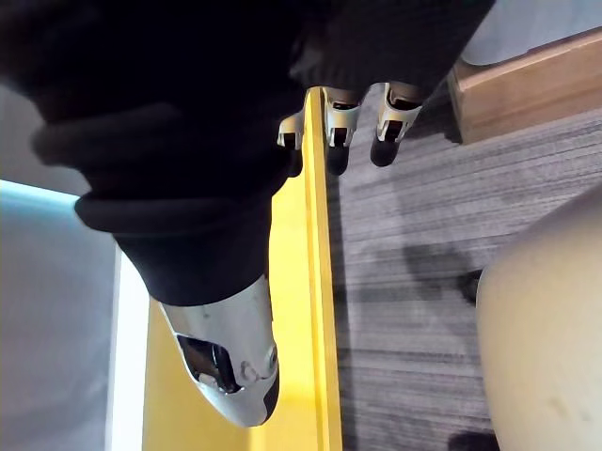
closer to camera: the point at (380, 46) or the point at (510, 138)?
It looks like the point at (380, 46) is nearer.
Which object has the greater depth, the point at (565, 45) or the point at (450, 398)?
The point at (450, 398) sits farther back.
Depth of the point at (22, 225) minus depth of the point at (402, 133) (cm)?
The point at (22, 225) is farther by 58.3 centimetres.
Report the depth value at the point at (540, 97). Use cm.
Maybe 44.7 centimetres.
